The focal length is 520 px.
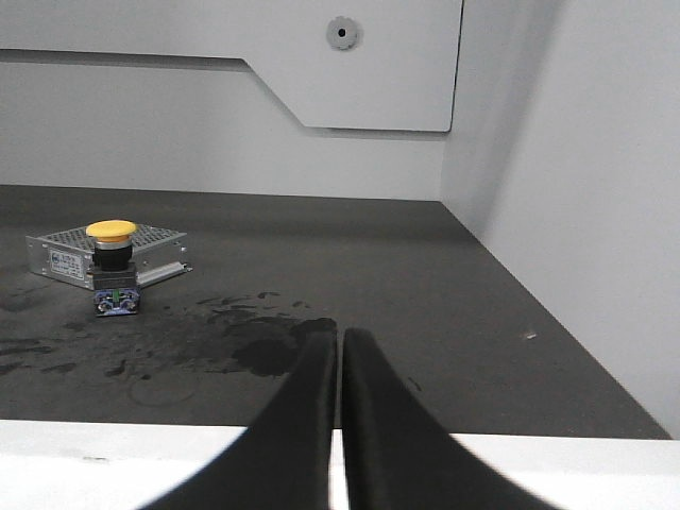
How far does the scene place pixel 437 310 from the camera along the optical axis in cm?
49.3

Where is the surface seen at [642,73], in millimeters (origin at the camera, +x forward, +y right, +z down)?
(381, 218, -119)

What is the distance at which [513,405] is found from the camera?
1.137 feet

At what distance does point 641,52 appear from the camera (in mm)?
384

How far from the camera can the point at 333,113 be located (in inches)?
36.92

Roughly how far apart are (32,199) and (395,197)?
2.076ft

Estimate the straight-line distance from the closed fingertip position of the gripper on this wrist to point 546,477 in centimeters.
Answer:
17.4

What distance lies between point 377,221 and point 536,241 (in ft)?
1.033

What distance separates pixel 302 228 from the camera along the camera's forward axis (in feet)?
2.505

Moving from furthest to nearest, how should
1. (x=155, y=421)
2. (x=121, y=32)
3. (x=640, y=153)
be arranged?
(x=121, y=32) > (x=640, y=153) > (x=155, y=421)

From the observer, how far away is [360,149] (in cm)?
98.4

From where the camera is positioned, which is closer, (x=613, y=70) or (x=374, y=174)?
(x=613, y=70)

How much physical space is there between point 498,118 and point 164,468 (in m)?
0.583

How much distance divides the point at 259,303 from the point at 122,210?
0.438 meters

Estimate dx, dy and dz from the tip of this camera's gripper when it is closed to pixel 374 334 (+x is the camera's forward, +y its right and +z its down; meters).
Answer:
(0.319, 0.029, 0.050)

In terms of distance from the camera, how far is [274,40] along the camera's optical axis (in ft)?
2.948

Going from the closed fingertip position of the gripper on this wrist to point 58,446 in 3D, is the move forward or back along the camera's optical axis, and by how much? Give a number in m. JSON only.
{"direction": "forward", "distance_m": 0.135}

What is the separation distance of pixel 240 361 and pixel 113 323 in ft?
0.427

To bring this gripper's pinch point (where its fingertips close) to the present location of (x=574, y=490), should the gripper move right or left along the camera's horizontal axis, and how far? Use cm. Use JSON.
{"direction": "right", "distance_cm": 10.4}

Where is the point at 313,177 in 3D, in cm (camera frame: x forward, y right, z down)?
(99.9, -4.9, -11.7)

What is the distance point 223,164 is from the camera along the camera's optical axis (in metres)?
0.988

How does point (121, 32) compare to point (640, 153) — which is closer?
point (640, 153)

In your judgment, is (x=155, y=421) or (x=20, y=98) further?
(x=20, y=98)

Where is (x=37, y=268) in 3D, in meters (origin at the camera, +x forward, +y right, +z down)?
(0.539, -0.307, 0.030)

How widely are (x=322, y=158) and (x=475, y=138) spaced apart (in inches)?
12.31

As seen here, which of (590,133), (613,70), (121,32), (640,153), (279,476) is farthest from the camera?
(121,32)

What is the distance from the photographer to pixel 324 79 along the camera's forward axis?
91.9 cm
